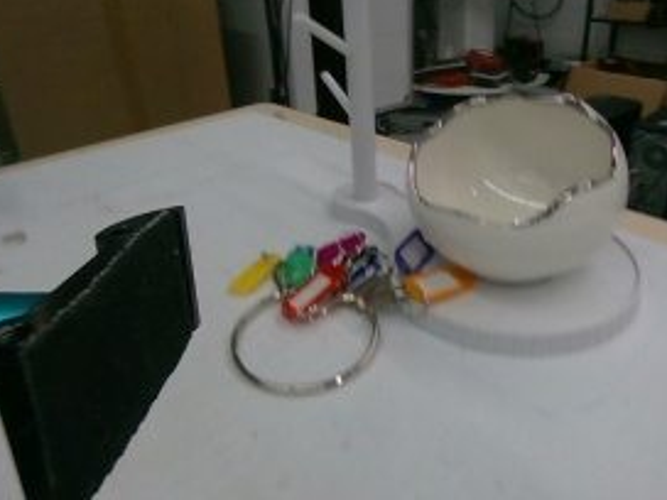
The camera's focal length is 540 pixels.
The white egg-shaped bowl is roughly 125 mm across.
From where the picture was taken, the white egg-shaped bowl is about 375 mm away.
